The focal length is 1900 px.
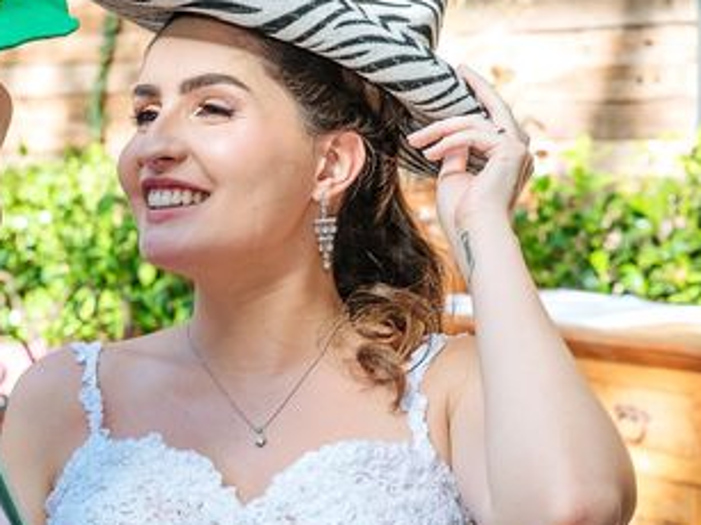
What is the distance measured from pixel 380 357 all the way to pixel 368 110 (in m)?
0.30

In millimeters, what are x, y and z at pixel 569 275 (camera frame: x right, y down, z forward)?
(662, 39, 5838)

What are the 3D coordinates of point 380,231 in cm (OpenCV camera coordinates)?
(4, -4, 241)

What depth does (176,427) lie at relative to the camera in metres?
2.30

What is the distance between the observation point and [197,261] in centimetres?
221

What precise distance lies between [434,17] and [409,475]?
0.55 m

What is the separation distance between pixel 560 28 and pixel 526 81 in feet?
0.78

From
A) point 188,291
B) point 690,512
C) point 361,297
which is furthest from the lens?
point 188,291

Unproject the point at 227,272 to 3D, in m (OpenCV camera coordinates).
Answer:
(-0.15, 0.01, 2.26)

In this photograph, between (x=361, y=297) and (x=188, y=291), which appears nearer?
(x=361, y=297)

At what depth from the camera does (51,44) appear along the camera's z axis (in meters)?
9.15

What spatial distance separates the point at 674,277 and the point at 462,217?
3.63 meters

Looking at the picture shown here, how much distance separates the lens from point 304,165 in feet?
7.40

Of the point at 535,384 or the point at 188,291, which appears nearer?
the point at 535,384

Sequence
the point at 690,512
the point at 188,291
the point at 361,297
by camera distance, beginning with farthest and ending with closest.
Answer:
1. the point at 188,291
2. the point at 690,512
3. the point at 361,297

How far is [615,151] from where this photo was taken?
698cm

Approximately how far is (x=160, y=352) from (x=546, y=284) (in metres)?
3.54

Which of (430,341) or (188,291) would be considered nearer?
(430,341)

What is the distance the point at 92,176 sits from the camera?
7.00 m

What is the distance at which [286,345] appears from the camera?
233 centimetres

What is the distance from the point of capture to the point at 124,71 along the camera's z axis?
349 inches

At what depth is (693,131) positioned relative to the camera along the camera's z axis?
6.78 m

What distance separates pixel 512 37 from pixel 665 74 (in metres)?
0.70
